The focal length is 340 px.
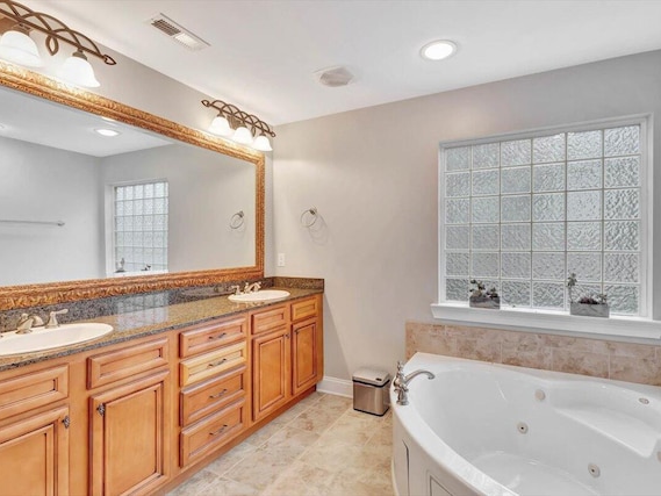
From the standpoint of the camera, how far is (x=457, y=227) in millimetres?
2546

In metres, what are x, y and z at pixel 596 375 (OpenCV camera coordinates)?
(1.64, 0.79, 2.02)

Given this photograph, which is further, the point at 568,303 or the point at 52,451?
the point at 568,303

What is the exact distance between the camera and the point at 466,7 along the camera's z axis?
1.61m

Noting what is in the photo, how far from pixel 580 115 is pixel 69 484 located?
3.25m

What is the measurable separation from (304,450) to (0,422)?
1.53 m

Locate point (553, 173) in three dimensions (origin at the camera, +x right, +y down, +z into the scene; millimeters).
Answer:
(1512, -502, 2232)

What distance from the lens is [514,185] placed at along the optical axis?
2.35 meters

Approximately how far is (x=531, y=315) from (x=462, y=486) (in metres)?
1.38

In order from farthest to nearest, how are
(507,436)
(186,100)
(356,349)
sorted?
(356,349), (186,100), (507,436)

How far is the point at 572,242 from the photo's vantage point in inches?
85.6

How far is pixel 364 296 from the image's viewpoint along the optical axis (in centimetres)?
284

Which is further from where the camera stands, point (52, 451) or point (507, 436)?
point (507, 436)

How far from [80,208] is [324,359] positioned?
2108 mm

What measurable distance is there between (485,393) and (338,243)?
5.12 ft

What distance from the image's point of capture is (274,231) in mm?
3267

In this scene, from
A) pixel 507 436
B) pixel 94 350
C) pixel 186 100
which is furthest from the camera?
pixel 186 100

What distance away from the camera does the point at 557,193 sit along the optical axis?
2.22 metres

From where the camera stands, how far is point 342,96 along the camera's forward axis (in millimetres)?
2618

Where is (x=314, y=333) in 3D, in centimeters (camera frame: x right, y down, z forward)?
(-13, 74, 295)

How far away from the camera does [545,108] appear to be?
217 centimetres

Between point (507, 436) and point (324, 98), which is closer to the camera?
point (507, 436)

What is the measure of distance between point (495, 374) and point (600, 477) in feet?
2.15
